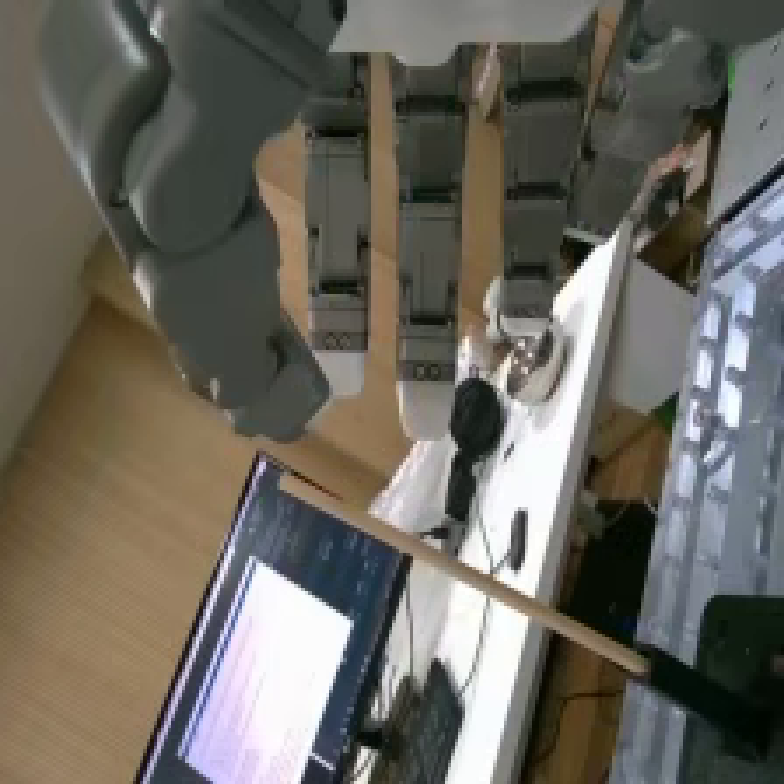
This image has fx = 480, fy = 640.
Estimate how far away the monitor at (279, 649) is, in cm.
83.0
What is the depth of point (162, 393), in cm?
250.1
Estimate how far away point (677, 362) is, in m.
0.64
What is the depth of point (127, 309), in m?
2.39
